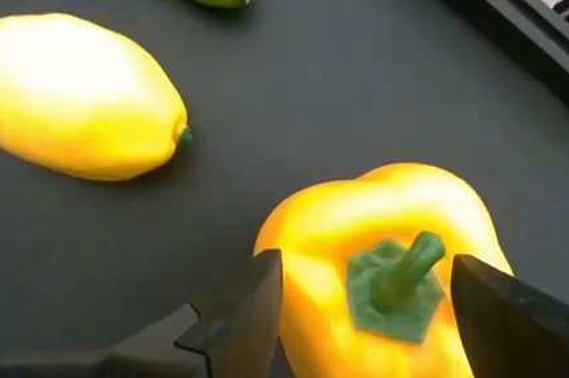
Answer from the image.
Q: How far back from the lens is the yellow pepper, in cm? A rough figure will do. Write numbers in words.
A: twelve centimetres
